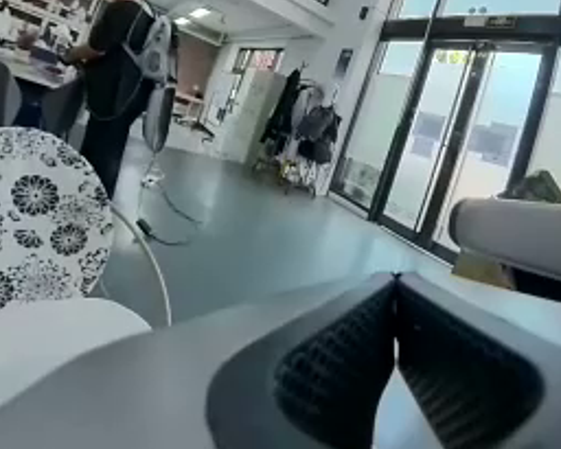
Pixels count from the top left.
Between the surface at [478, 60] and the surface at [548, 250], what's the distance, in meters? Number only. -> 3.67
How far from the surface at [316, 47] is the surface at [193, 128], in meters? Number only. -> 2.64
distance camera the surface at [316, 47]
(Unit: meters) Number only. -> 4.58
Can you tell if the surface at [509, 233] is more than 0.2 metres away from the camera? (Y/N) -> N
